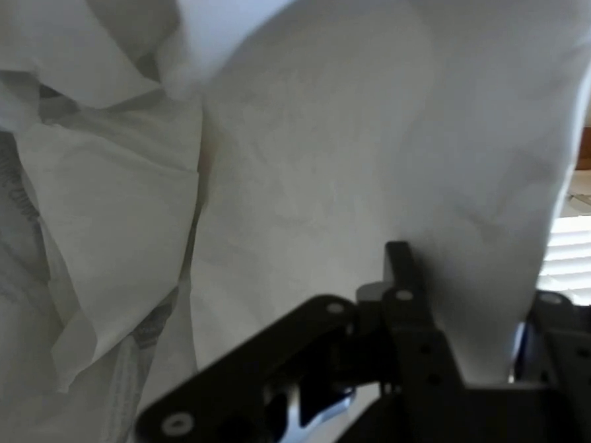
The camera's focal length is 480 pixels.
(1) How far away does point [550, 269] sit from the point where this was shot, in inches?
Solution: ~29.7 inches
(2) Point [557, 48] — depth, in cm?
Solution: ~10.4 centimetres
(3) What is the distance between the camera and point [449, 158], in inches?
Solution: ~5.2 inches
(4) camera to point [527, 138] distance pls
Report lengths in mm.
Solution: ~113 millimetres
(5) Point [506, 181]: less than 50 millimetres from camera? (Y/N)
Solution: N
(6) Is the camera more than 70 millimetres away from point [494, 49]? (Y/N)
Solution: Y
